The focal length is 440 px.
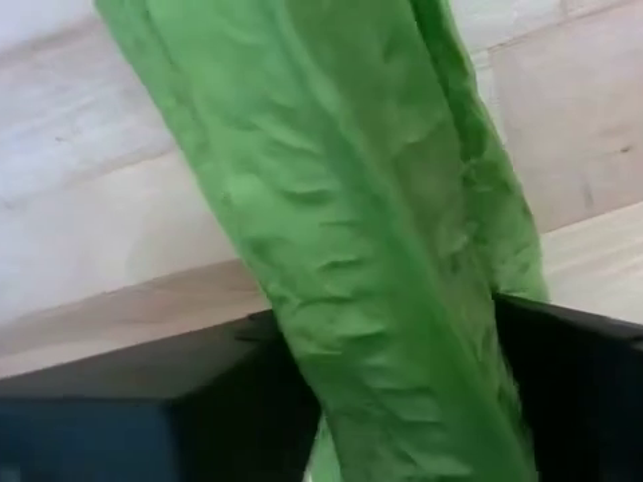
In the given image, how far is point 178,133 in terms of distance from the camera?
97mm

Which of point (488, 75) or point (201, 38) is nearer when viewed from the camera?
point (201, 38)

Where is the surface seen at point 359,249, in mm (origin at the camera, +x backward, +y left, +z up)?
(-71, -6, -1)

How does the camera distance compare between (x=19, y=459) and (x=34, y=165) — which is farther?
(x=34, y=165)

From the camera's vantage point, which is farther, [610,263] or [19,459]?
[610,263]

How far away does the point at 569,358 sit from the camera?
0.226ft

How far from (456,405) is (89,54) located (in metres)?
0.105

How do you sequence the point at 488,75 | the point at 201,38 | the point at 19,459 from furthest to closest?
the point at 488,75
the point at 201,38
the point at 19,459

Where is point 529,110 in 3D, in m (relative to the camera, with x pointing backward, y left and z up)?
(-0.093, -0.047, 0.030)

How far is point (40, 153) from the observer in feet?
0.349

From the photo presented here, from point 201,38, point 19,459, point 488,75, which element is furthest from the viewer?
point 488,75

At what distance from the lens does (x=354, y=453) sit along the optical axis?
8.1 cm

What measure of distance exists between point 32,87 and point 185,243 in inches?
1.84

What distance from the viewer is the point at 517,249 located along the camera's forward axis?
0.101 m

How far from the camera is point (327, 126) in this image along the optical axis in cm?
6.9

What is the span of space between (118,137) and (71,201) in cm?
2.0

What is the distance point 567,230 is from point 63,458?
0.344ft

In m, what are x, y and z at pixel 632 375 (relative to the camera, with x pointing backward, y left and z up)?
(-0.056, -0.044, -0.019)

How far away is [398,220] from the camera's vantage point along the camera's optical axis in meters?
0.069

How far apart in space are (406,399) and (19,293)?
3.90 inches

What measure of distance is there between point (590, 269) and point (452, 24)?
68 mm

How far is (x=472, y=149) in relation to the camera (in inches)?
3.71

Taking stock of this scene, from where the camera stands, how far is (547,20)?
88 mm
